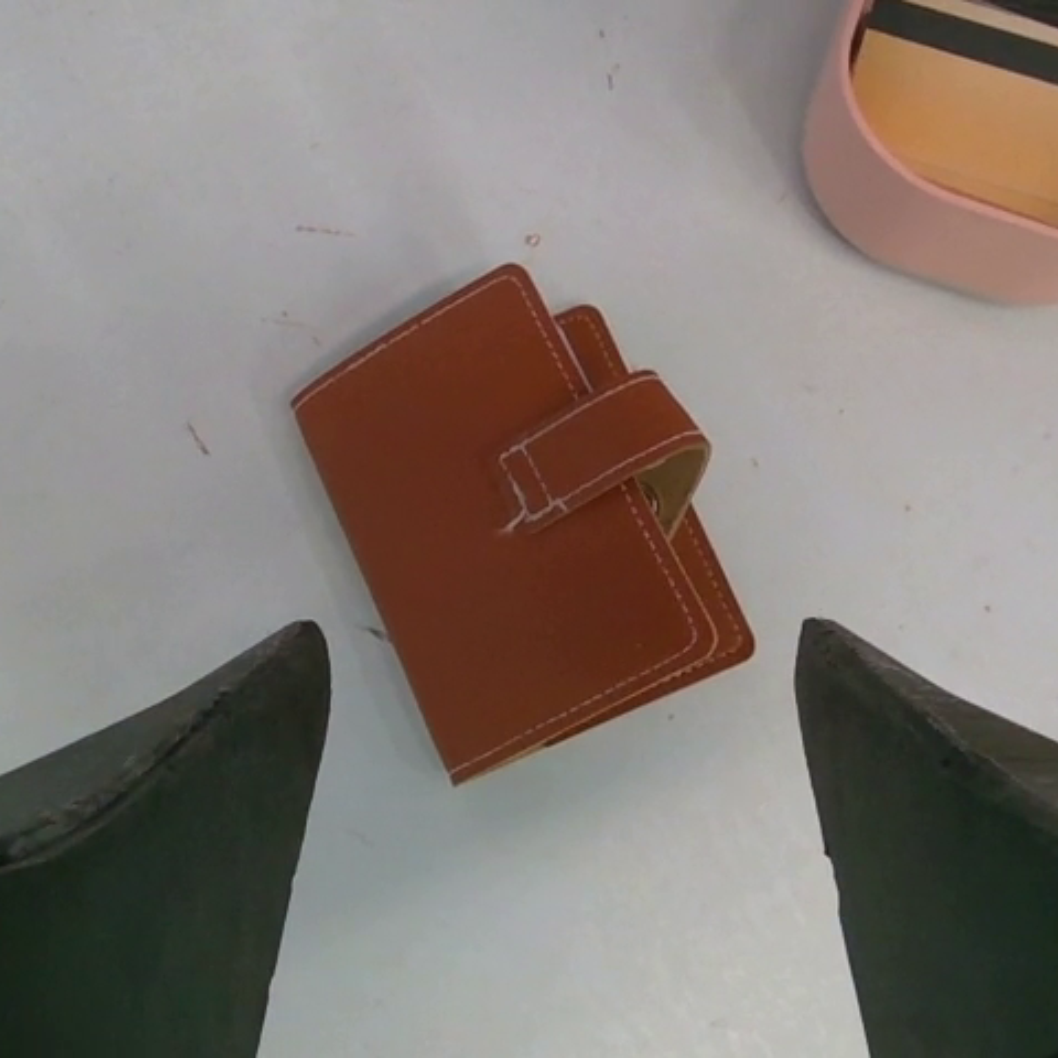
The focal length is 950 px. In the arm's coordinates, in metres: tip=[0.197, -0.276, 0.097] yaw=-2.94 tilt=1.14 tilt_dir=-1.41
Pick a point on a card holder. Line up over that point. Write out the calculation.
Card holder: at (510, 452)
Spot straight below the gripper: (545, 683)
Offset right in the picture ≈ -0.008 m
Offset up in the picture ≈ 0.051 m
Picture right, in the arm's axes = (cos(yaw), sin(yaw)) = (cos(-2.94), sin(-2.94)) = (-0.980, -0.200)
Picture up, in the arm's axes = (-sin(yaw), cos(yaw)) = (0.200, -0.980)
Move = offset right · picture right + offset up · picture up = -0.008 · (-0.980, -0.200) + 0.051 · (0.200, -0.980) = (0.018, -0.048) m
New position = tip + move = (0.197, -0.276) + (0.018, -0.048) = (0.215, -0.324) m
Distance to move = √(0.018² + (-0.048)²) = 0.051 m
Lined up to begin with (within 0.02 m)? 0.051 ≥ 0.02, so no
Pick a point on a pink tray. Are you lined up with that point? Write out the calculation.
Pink tray: at (953, 241)
Spot straight below the gripper: (545, 683)
Offset right in the picture ≈ 0.103 m
Offset up in the picture ≈ 0.110 m
Picture right, in the arm's axes = (cos(yaw), sin(yaw)) = (cos(-2.94), sin(-2.94)) = (-0.980, -0.200)
Picture up, in the arm's axes = (-sin(yaw), cos(yaw)) = (0.200, -0.980)
Move = offset right · picture right + offset up · picture up = 0.103 · (-0.980, -0.200) + 0.110 · (0.200, -0.980) = (-0.079, -0.128) m
New position = tip + move = (0.197, -0.276) + (-0.079, -0.128) = (0.118, -0.404) m
Distance to move = √((-0.079)² + (-0.128)²) = 0.150 m
Lined up (within 0.02 m)? 0.150 ≥ 0.02, so no
